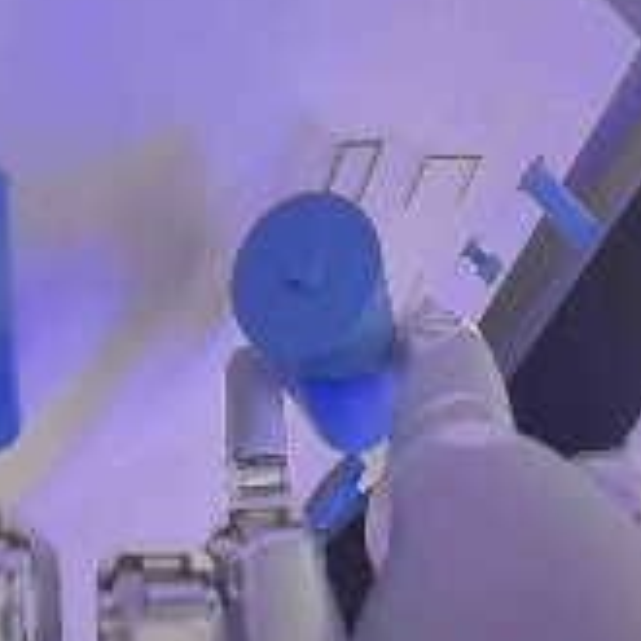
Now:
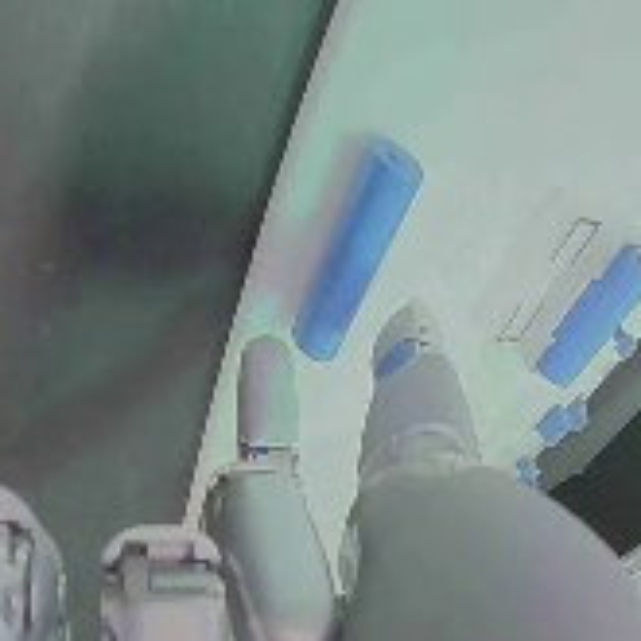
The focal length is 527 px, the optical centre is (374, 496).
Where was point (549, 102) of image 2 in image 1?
[249, 4]
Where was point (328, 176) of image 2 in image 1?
out of view
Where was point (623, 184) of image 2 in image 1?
[428, 82]
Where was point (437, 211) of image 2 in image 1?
[119, 203]
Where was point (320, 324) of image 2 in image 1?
out of view
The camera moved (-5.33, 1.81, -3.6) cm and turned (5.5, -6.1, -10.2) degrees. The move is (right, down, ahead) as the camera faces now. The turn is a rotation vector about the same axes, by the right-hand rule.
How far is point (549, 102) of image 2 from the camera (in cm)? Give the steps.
Match in image 1: (249, 4)
Lens distortion: too large to triangulate
Depth by eye ≈ 13.3 cm
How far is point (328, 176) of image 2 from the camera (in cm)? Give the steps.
Match in image 1: out of view, so can't triangulate
Depth by eye ≈ 11.4 cm
